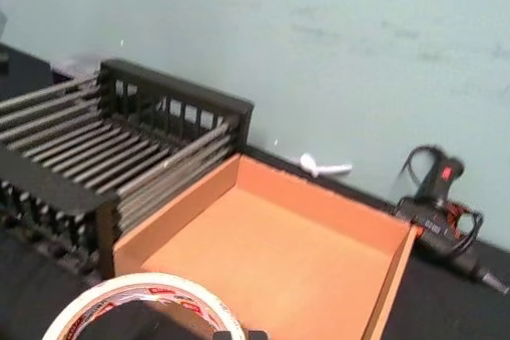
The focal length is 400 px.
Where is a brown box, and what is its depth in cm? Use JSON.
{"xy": [305, 263], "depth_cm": 37.3}
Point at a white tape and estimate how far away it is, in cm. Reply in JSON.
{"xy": [146, 286], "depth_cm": 19.0}
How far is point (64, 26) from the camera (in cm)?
67.6
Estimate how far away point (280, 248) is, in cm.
38.6
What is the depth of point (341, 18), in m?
0.424
